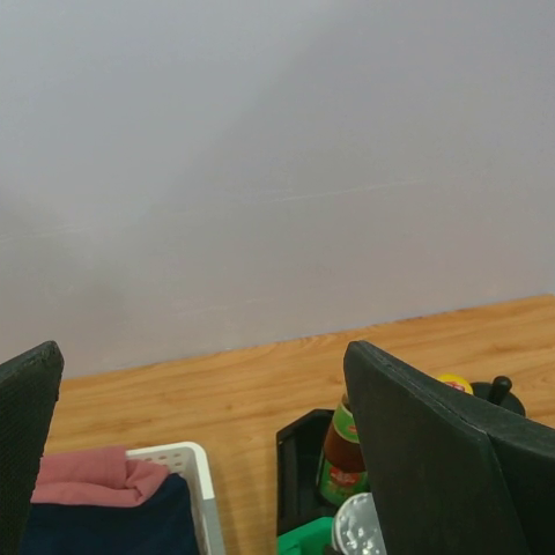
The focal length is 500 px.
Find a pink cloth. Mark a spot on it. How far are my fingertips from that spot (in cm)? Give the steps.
Where the fingertips would meet: pixel (201, 344), depth ≈ 14.9 cm
Pink cloth: pixel (91, 476), depth ≈ 49.2 cm
Forward = object depth - fingertip depth = 49.2 - 14.9 = 34.3 cm
Right of the fingertips ≈ -11.0 cm
Down from the fingertips ≈ 17.4 cm
Straight-line distance = sqrt(forward^2 + right^2 + down^2) = sqrt(34.3^2 + (-11.0)^2 + 17.4^2) = 40.0 cm
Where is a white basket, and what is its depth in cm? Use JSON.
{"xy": [183, 457], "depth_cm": 51.8}
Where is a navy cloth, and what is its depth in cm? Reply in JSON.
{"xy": [146, 528], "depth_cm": 47.1}
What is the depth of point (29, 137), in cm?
49.0
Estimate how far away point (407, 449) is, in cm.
10.3
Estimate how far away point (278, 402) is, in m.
0.649
